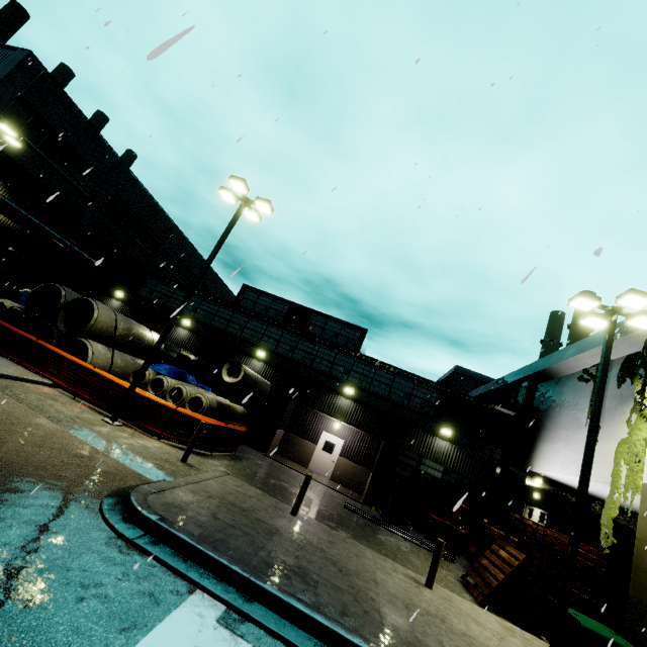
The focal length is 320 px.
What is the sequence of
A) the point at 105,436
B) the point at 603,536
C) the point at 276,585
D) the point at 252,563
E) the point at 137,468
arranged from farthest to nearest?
the point at 603,536, the point at 105,436, the point at 137,468, the point at 252,563, the point at 276,585

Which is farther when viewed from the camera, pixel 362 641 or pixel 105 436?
pixel 105 436

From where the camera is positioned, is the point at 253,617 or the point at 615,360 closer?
the point at 253,617

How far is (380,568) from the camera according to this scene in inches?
332

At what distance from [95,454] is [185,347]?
1431 centimetres

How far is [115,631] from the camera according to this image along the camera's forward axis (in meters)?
3.58

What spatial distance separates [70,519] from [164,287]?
69.1 feet

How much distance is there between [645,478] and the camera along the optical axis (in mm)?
9461

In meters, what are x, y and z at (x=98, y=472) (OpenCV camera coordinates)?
(-5.02, 3.33, 7.22)

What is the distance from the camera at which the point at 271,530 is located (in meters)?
7.66

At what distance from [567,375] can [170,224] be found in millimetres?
35372

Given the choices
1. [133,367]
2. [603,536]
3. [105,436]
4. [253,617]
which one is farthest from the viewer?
[133,367]

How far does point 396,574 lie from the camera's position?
852 cm

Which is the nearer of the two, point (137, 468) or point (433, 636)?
point (433, 636)

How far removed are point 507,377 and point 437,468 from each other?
320 inches

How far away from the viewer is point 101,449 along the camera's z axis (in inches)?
340

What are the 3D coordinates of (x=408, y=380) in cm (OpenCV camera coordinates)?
(520, 348, 1969)

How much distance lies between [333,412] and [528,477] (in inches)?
503

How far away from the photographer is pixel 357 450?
2042cm

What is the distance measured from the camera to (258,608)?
495 cm

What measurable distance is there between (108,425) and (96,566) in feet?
24.4

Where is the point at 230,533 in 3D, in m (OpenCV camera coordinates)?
(-1.87, 4.25, 6.55)

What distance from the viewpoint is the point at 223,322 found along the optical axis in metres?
22.4
